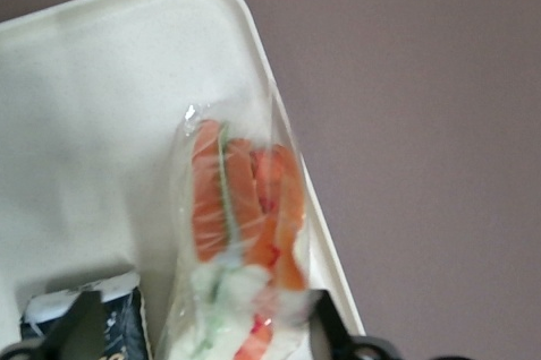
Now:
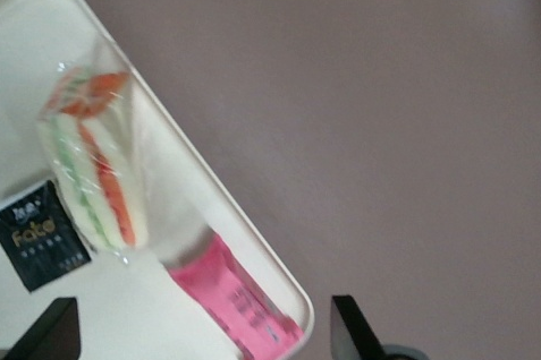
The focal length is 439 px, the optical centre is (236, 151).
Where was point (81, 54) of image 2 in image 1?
[221, 98]
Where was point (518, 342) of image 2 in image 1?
out of view
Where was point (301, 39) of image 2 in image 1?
[503, 157]
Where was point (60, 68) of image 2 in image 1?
[189, 113]
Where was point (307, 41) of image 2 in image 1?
[510, 163]
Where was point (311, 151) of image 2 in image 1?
[476, 308]
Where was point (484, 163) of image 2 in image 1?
out of view
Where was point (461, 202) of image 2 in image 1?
out of view
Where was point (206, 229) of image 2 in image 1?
out of view
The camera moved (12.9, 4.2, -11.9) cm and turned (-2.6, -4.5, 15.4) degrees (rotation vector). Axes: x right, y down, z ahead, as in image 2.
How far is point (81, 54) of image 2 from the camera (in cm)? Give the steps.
Match in image 1: (221, 98)
Lens distortion: small
Without the rotation = (221, 98) rotated by (2.6, 4.5, -15.4) degrees = (239, 79)
Disparity in x = 239 - 81 = 158 px
Pixels from centre = 239 - 236 = 3 px
Depth = (focal length * move right - pixels from centre * move ahead) / disparity = (439 * 12.9 - 3 * (-11.9)) / 158 = (5663.1 - (-35.7)) / 158 = 5698.8 / 158 = 36.1 cm
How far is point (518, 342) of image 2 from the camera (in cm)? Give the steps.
Match in image 1: out of view, so can't triangulate
Estimated depth: about 42.9 cm
